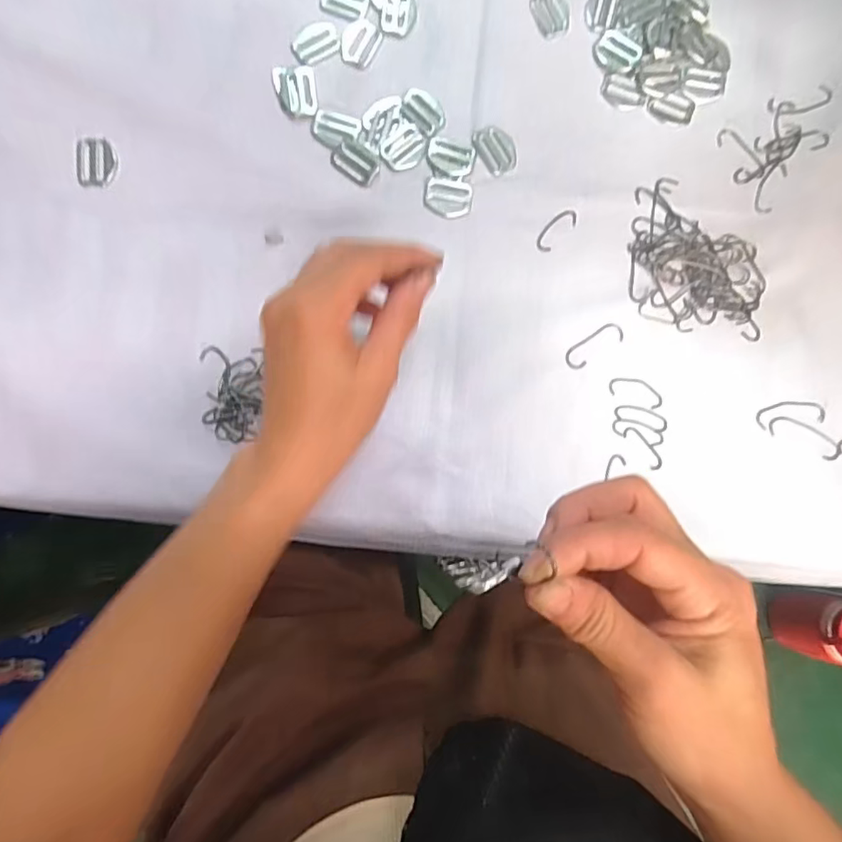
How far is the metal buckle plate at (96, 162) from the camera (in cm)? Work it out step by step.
Edges: (96, 137), (96, 188)
True size ≈ 3.4 cm
Size in pixels = 188 - 137 = 51 px
Focal length ≈ 560 px
Depth = focal length × true size / size in pixels = 560 × 3.4 / 51 = 37.3 cm
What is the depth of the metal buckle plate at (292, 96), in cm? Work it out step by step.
Edges: (295, 66), (295, 119)
True size ≈ 3.6 cm
Size in pixels = 119 - 66 = 53 px
Depth = focal length × true size / size in pixels = 560 × 3.6 / 53 = 38.0 cm
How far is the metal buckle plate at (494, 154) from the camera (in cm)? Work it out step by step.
Edges: (485, 127), (505, 174)
True size ≈ 3.5 cm
Size in pixels = √((505 - 485)² + (174 - 127)²) = 51 px
Depth = focal length × true size / size in pixels = 560 × 3.5 / 51 = 38.4 cm
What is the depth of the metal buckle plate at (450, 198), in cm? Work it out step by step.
Edges: (423, 198), (472, 198)
True size ≈ 3.4 cm
Size in pixels = 472 - 423 = 49 px
Depth = focal length × true size / size in pixels = 560 × 3.4 / 49 = 38.9 cm
